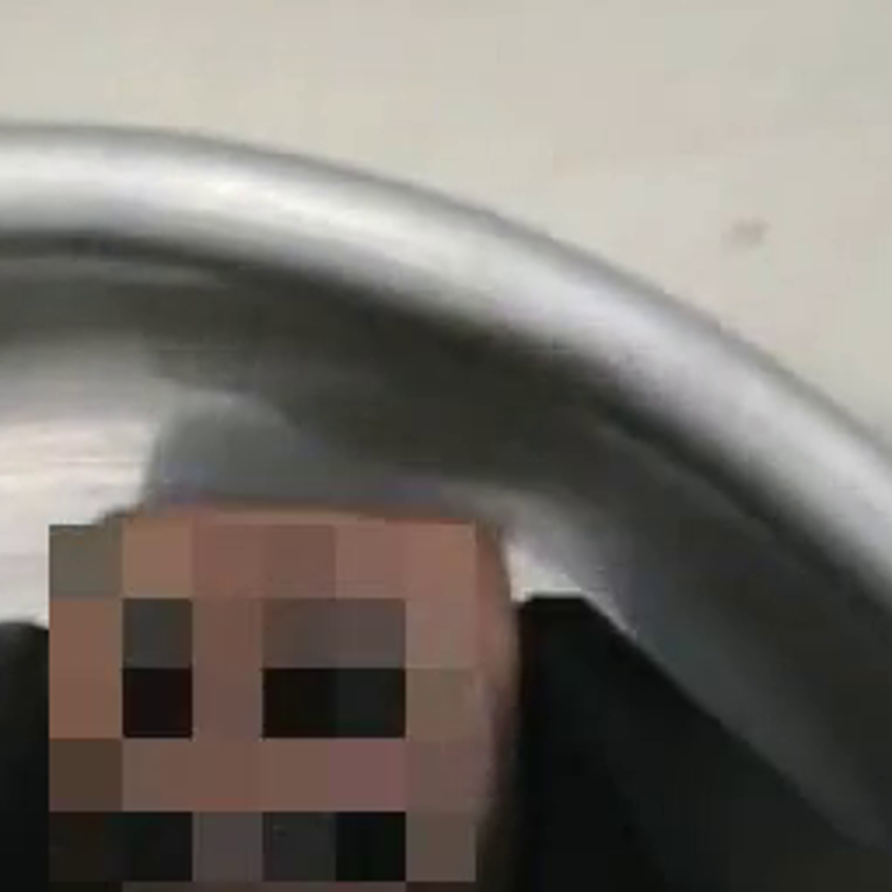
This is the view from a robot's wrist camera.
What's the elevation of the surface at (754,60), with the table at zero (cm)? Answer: It's 0.0 centimeters up.
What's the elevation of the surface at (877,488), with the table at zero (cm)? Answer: It's 4.2 centimeters up.
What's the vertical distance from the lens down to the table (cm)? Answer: It's 15.7 centimeters up.
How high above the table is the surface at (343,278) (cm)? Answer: Its height is 4.0 centimeters.
